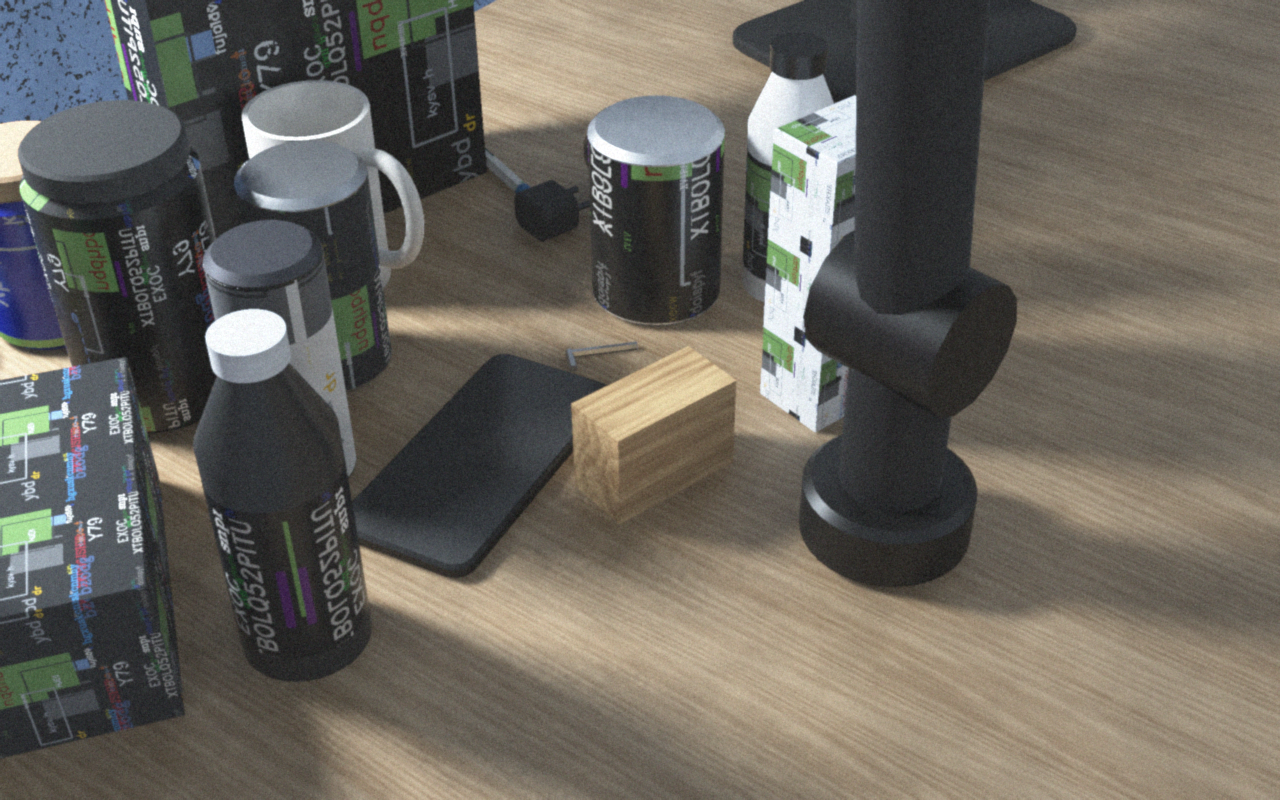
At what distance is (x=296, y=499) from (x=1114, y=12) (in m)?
0.839

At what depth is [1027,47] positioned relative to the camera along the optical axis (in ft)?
3.696

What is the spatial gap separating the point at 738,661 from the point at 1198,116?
1.963 feet

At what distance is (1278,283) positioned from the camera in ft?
2.970

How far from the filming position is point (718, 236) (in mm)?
862

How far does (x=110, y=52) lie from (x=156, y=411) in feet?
1.872

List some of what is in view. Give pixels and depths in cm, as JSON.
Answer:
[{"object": "block", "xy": [653, 433], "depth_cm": 73.1}, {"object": "can", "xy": [656, 209], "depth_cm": 82.4}]

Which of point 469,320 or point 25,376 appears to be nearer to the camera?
point 25,376

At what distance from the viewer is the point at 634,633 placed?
0.693 m

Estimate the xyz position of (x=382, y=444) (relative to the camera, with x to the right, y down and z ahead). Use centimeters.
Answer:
(-13.2, 2.3, 79.7)

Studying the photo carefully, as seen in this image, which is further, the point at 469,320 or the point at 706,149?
the point at 469,320

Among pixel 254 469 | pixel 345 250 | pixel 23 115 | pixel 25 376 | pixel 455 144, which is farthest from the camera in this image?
pixel 23 115

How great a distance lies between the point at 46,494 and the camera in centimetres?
65.3

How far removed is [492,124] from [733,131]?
0.165 meters

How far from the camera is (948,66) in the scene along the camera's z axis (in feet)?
1.825

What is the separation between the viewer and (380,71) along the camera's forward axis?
0.918 m

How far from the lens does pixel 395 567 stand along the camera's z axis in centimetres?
72.7

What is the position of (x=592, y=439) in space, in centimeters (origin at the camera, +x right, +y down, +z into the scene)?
(-2.3, 1.9, 73.6)
